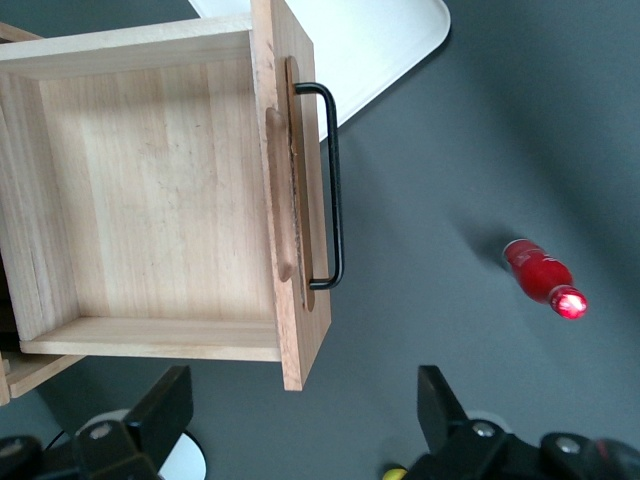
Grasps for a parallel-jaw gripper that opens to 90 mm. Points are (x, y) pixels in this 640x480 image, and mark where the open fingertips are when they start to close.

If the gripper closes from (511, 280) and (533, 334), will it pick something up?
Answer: No

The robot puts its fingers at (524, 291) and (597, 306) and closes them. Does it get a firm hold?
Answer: Yes

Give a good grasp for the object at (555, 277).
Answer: [[522, 303], [596, 277]]

